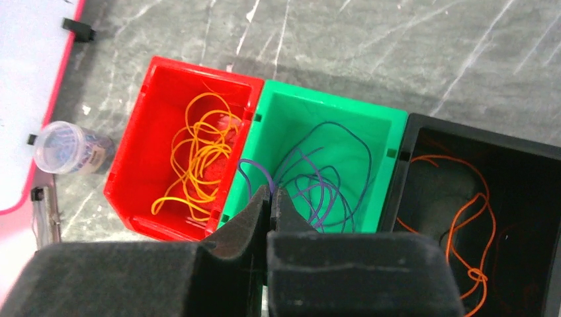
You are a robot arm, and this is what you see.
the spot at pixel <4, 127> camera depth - 336 mm.
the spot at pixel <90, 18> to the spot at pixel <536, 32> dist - 548 mm.
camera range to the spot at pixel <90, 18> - 405 mm.
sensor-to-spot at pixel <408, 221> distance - 280 mm.
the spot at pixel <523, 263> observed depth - 215 mm.
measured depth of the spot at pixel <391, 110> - 224 mm.
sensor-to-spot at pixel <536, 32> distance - 284 mm.
